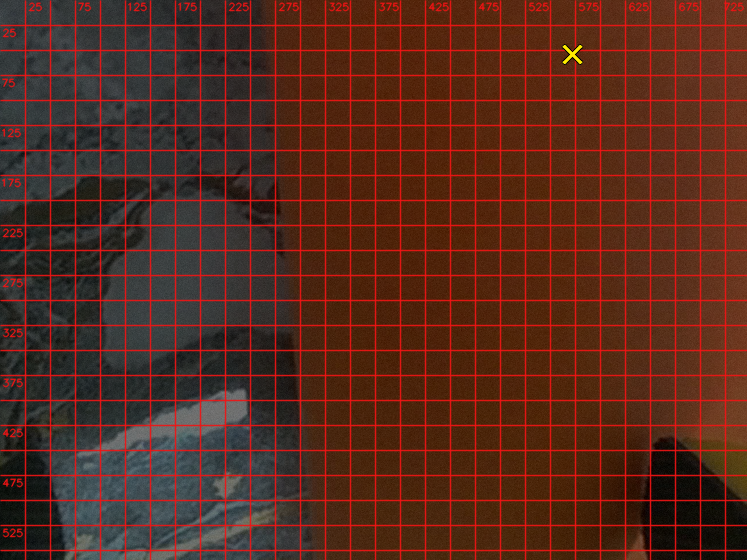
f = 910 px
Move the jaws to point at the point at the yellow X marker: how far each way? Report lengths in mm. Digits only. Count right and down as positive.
[+23, -41]
